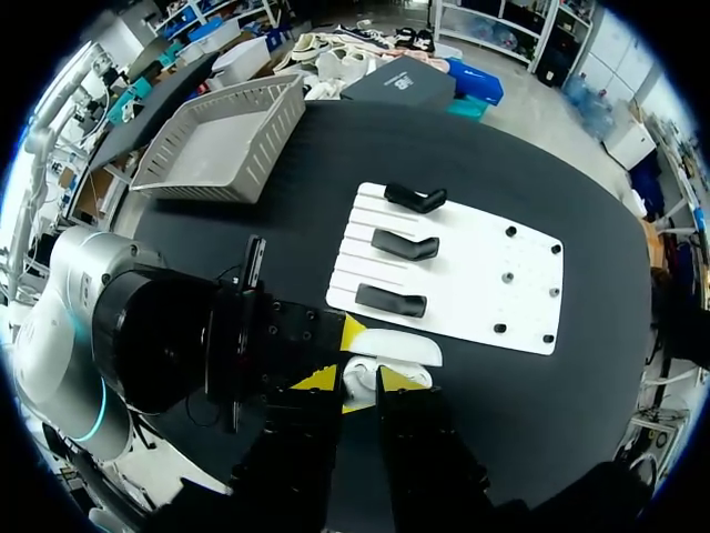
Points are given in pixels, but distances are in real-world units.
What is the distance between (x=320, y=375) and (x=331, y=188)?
251 mm

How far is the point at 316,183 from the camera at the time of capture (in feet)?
0.98

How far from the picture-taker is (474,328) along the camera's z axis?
9.28 inches

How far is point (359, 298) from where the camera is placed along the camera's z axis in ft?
0.76

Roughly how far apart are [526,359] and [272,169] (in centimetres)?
44.6

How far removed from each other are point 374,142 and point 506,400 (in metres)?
0.40

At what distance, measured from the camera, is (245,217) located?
0.30 meters

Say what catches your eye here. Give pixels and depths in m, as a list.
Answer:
- white stand board (487, 278): 0.243 m
- white earbud case (396, 348): 0.113 m

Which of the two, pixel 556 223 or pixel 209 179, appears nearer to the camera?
pixel 556 223

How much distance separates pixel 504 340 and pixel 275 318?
0.24 meters

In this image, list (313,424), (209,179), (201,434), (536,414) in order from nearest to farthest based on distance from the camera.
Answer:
(313,424) → (536,414) → (201,434) → (209,179)

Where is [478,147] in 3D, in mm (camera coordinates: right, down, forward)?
(185, -205, 288)

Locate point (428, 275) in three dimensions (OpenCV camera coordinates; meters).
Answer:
(0.076, -0.003, 0.251)

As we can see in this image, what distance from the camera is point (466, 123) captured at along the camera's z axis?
0.983 feet

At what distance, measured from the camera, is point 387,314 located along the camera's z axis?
0.25 metres

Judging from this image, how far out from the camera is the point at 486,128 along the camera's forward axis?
295mm

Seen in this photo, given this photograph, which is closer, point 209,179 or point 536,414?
point 536,414

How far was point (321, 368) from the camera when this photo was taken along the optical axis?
127 mm
